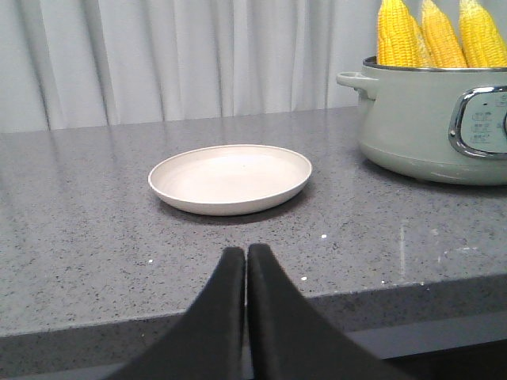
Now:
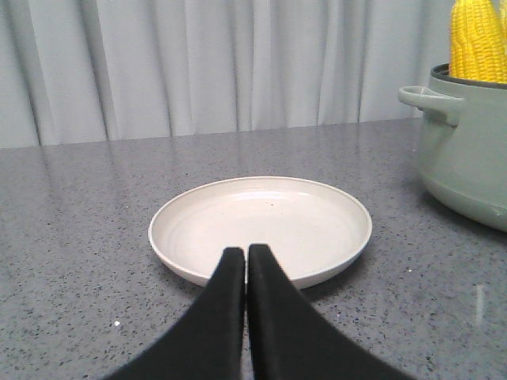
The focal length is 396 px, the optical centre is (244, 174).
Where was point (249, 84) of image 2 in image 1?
[231, 76]
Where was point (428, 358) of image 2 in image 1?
[334, 243]
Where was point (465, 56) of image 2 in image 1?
[385, 48]
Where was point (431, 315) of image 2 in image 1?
[343, 224]
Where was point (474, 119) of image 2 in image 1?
[384, 93]
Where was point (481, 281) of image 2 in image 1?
[384, 206]
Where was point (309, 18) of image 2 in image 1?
[281, 19]
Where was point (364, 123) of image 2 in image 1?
[330, 109]
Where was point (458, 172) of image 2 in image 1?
[376, 133]
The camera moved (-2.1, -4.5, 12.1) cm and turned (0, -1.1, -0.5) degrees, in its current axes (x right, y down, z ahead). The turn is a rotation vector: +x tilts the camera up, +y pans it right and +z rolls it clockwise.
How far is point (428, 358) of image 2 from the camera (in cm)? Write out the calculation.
Match in image 1: (334, 243)
Lens distortion: small
Corrected for the turn = (334, 243) rotated by (0, 1.1, 0.5) degrees = (341, 244)
Parallax in y = 244 - 358 = -114 px
Pixels from centre = 244 - 174 = 70 px
Depth = (focal length * move down - pixels from centre * move ahead) / parallax = (396 * (-4.5) - 70 * 12.1) / (-114) = (-1782 - 847) / (-114) = -2629 / (-114) = 23.1 cm
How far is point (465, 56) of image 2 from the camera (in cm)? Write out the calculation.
Match in image 1: (385, 48)
Lens distortion: small
Corrected for the turn = (385, 48) rotated by (0, 1.1, 0.5) degrees = (395, 48)
Parallax in x = 395 - 465 = -70 px
Pixels from centre = 395 - 244 = 151 px
Depth = (focal length * move right - pixels from centre * move ahead) / parallax = (396 * (-2.1) - 151 * 12.1) / (-70) = (-831.6 - 1827.1) / (-70) = -2658.7 / (-70) = 38.0 cm
